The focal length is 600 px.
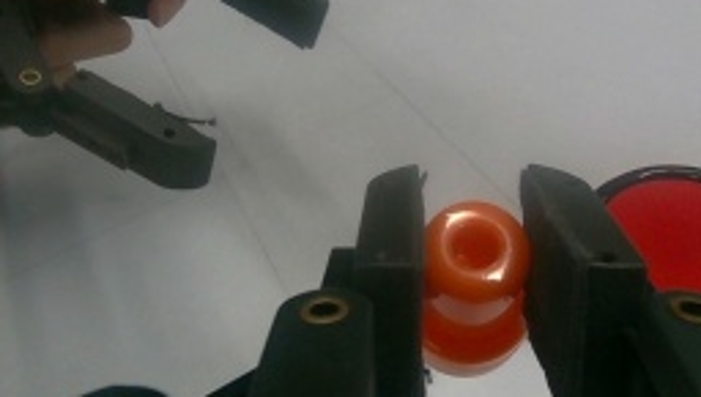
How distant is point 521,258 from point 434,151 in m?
0.17

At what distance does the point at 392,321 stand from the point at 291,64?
0.28 m

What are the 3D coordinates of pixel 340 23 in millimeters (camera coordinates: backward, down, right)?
(-355, -104, -5)

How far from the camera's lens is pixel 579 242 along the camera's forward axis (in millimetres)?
75

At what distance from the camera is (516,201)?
23.1cm

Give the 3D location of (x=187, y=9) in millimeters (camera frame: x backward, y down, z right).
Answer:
(-409, -127, -107)

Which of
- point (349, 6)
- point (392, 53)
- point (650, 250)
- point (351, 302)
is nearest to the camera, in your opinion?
point (351, 302)

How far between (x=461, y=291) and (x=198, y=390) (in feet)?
0.48

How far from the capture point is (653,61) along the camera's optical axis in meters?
0.27

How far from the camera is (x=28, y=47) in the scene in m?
0.16

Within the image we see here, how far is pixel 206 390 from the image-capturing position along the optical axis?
0.680ft

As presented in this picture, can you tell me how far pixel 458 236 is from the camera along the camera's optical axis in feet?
0.30

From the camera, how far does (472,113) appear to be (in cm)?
27.3

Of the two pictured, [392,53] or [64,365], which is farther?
[392,53]

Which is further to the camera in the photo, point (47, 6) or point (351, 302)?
point (47, 6)

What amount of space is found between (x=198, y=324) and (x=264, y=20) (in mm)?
113

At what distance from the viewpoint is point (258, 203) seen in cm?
26.4

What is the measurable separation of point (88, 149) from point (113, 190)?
0.13 meters

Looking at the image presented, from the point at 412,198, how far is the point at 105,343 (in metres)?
0.18

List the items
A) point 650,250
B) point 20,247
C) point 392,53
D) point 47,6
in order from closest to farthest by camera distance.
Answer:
point 650,250, point 47,6, point 20,247, point 392,53

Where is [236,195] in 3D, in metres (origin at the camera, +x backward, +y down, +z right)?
(-0.271, -0.001, -0.049)

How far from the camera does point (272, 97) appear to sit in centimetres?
31.8
